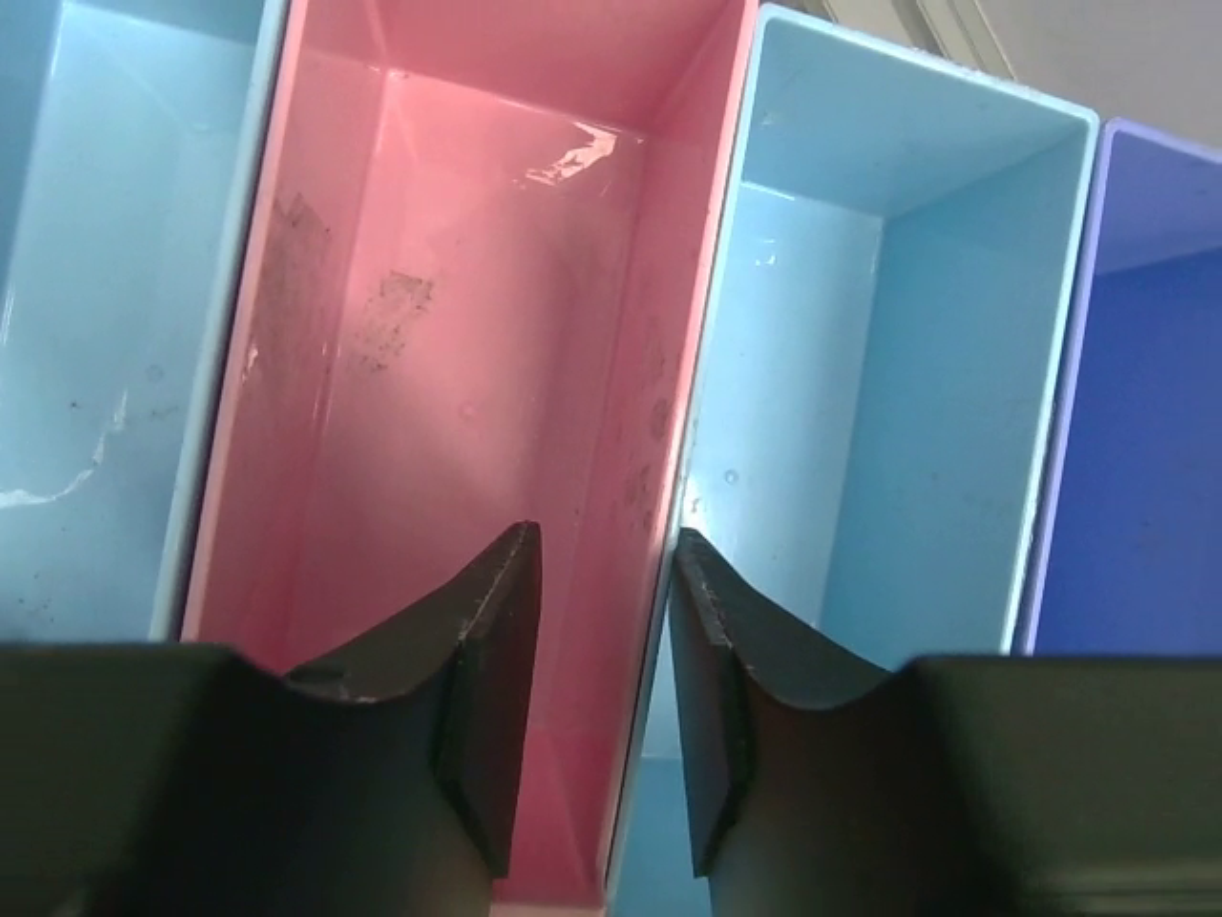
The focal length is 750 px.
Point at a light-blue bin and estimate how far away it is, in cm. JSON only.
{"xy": [134, 100], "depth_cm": 17.5}
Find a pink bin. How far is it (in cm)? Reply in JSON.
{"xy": [489, 205], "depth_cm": 18.4}
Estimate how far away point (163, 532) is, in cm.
17.9
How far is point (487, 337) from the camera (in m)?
0.186
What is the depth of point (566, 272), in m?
0.188
